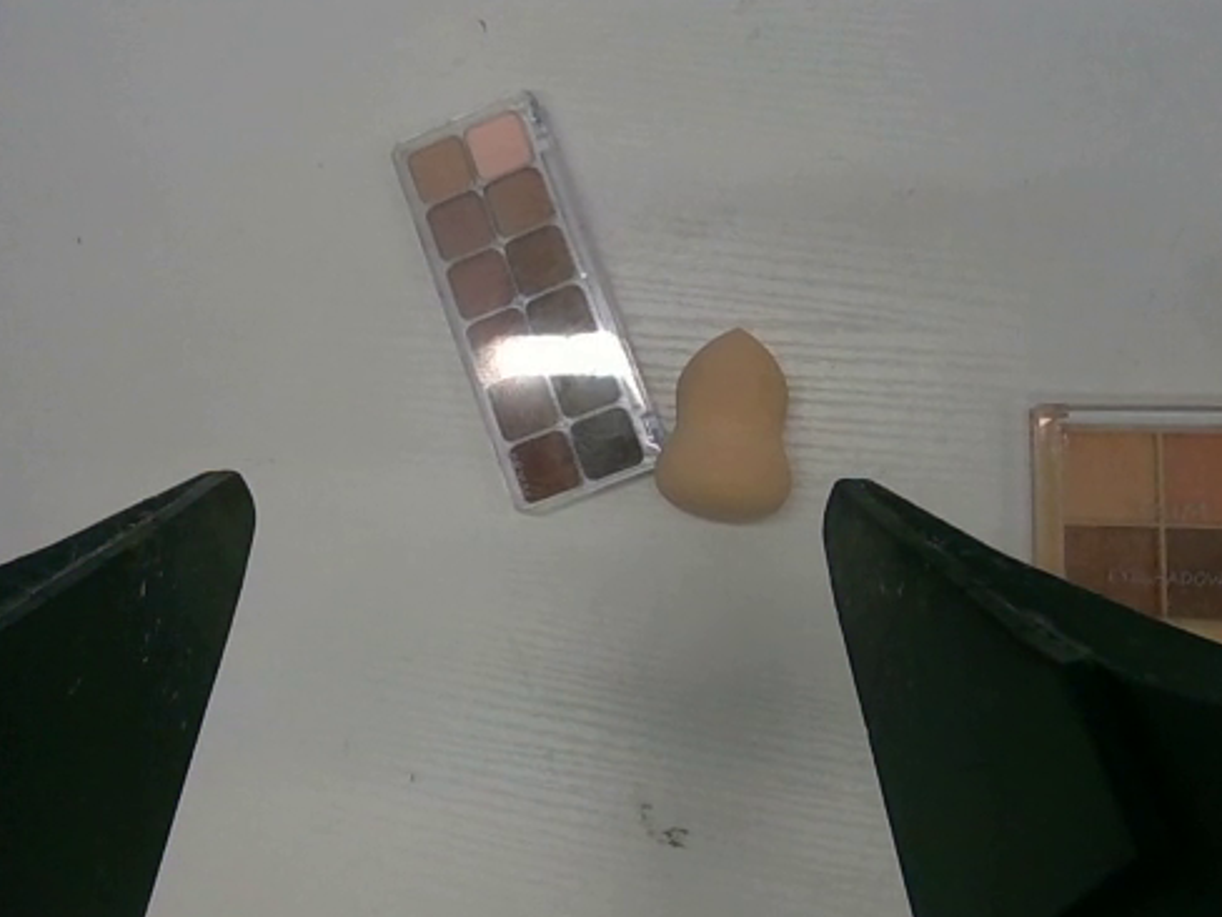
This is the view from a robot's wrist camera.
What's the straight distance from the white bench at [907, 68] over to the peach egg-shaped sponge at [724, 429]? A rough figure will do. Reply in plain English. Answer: A straight line from the white bench to the peach egg-shaped sponge would be 13 cm long.
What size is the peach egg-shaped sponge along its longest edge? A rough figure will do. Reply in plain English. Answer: The maximum extent of the peach egg-shaped sponge is roughly 5 cm.
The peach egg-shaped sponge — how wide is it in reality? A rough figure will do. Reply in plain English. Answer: To grasp the peach egg-shaped sponge, the gripper must open about 3 cm.
